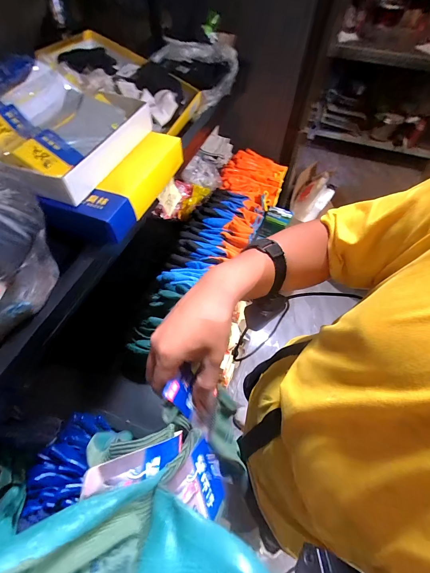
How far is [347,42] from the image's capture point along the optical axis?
6.633 ft

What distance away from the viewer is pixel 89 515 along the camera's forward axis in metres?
0.16

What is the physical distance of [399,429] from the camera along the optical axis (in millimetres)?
214

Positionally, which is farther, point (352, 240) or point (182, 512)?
point (352, 240)

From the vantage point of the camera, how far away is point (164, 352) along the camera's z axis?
0.26 meters

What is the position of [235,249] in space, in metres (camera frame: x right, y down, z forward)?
(0.072, -0.129, 0.935)

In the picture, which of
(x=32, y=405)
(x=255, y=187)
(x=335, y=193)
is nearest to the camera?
(x=32, y=405)

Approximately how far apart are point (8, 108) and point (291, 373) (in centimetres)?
63.8

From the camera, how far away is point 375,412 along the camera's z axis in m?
0.23

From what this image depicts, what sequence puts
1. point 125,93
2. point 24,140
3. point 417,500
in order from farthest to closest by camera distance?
point 125,93
point 24,140
point 417,500

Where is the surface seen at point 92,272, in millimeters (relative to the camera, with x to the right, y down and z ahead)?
(-235, -27, 513)

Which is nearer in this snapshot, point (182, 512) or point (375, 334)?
point (182, 512)

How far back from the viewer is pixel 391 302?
24.6 cm

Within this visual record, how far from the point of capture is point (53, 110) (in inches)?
20.75

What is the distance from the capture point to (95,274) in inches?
20.40

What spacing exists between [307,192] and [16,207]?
1.63 metres

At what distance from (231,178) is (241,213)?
0.17m

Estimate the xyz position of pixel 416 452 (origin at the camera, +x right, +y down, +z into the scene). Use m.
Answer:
(0.152, 0.125, 0.202)

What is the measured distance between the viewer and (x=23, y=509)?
51.2cm

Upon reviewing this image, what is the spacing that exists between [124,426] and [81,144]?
2.061ft

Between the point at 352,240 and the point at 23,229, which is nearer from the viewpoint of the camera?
the point at 352,240

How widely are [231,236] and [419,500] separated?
0.83 metres

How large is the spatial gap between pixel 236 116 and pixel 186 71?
16.06 inches
